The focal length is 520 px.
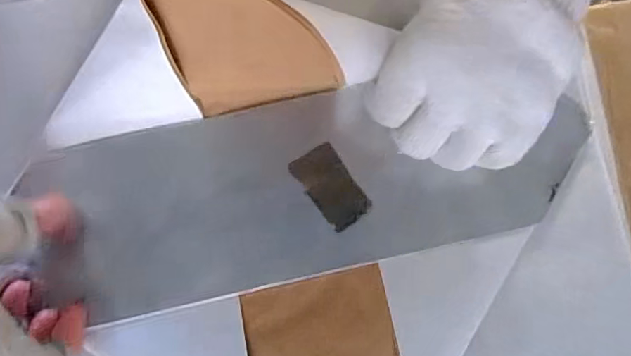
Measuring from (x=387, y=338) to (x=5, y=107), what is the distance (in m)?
0.233

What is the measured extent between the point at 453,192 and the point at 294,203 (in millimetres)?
88

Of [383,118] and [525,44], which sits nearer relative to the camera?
[525,44]

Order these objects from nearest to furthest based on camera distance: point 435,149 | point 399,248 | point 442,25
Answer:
point 442,25 < point 435,149 < point 399,248

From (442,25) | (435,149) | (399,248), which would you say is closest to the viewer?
(442,25)

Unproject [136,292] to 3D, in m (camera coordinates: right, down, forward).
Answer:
(-0.095, 0.061, 0.281)

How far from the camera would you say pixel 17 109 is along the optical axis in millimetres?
285

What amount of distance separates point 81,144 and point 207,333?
0.121 metres

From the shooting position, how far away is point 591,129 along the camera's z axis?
28.5 centimetres

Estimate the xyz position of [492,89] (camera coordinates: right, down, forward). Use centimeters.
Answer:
(7.8, -3.9, 22.4)

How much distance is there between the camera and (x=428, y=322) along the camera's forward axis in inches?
10.62

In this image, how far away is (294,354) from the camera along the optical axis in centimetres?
26.8

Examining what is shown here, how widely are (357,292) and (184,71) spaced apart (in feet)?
0.467

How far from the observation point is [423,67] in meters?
0.228

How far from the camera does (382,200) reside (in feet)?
0.925

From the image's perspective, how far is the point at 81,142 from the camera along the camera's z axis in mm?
286

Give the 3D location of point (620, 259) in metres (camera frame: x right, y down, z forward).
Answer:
(0.164, 0.043, 0.270)

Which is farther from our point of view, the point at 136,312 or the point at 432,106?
the point at 136,312

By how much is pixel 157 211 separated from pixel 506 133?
0.612 feet

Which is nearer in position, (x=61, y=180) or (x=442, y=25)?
(x=442, y=25)

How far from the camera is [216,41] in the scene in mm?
248

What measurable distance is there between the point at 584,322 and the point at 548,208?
6.3cm

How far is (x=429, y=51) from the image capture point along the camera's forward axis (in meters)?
0.224
